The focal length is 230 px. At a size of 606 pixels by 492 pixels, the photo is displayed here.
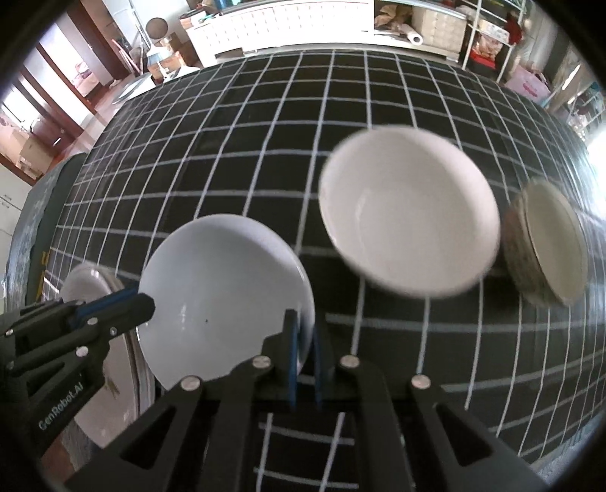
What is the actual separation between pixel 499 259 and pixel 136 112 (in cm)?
63.1

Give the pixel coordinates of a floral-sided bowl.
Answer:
(548,242)

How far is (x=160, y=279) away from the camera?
144mm

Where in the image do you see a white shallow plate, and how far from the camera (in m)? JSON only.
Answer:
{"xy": [224, 295], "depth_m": 0.160}

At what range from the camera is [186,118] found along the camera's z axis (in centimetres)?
26.4

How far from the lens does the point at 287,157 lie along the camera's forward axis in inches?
8.28

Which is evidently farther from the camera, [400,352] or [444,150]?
[400,352]

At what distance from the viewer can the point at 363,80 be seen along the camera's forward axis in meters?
0.24

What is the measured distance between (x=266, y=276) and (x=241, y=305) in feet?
0.10

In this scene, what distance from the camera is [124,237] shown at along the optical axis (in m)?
0.22

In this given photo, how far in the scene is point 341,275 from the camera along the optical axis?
0.17m

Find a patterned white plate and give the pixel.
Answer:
[119,391]

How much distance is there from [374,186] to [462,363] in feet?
0.51

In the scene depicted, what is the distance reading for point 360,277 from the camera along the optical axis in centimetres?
16.9

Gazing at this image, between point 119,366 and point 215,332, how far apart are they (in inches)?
5.47

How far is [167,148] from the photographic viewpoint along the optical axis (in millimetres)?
248

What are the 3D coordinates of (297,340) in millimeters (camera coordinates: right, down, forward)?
(-3, 42, 111)

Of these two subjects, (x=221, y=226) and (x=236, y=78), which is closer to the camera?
(x=221, y=226)

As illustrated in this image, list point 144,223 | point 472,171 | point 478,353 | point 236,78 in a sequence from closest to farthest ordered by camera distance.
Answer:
point 472,171, point 478,353, point 144,223, point 236,78

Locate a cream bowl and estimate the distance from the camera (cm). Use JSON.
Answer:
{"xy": [405, 211], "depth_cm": 15.0}

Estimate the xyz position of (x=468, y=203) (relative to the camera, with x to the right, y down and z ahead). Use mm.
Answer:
(105, -34, 118)
